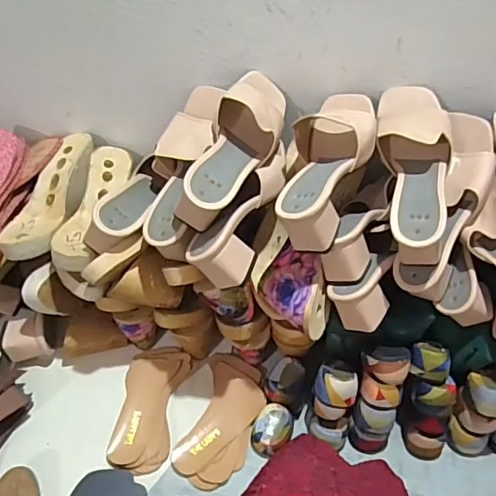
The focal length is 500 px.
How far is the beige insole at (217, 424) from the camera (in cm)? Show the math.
Edge pixels: (246, 362), (196, 488)
Real size: about 18.8 cm
Size in pixels = sqrt((246 - 196)^2 + (488 - 362)^2) = 136 px
Depth = focal length * real size / size in pixels = 500 * 18.8 / 136 = 69.1 cm
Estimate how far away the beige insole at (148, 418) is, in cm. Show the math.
Edge pixels: (170, 346), (133, 474)
Real size: about 18.5 cm
Size in pixels = sqrt((170 - 133)^2 + (474 - 346)^2) = 133 px
Depth = focal length * real size / size in pixels = 500 * 18.5 / 133 = 69.5 cm
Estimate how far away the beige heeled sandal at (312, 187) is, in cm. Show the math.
Edge pixels: (343, 93), (307, 251)
Real size: about 19.4 cm
Size in pixels = sqrt((343 - 307)^2 + (251 - 93)^2) = 162 px
Depth = focal length * real size / size in pixels = 500 * 19.4 / 162 = 59.9 cm
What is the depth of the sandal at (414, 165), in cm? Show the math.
Edge pixels: (414, 86), (414, 265)
Real size: about 21.5 cm
Size in pixels = 265 - 86 = 179 px
Depth = focal length * real size / size in pixels = 500 * 21.5 / 179 = 60.1 cm
